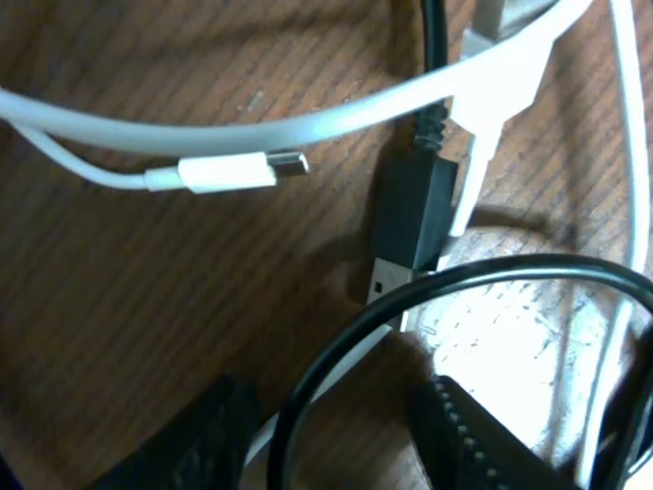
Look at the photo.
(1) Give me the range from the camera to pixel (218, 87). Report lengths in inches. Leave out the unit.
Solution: 3.6
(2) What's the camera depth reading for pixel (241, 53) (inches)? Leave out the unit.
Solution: 3.5
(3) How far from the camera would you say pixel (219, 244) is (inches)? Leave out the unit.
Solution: 3.7
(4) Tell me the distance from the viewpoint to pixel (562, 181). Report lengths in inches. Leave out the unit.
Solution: 3.7
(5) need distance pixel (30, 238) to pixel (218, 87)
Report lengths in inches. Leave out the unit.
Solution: 2.0
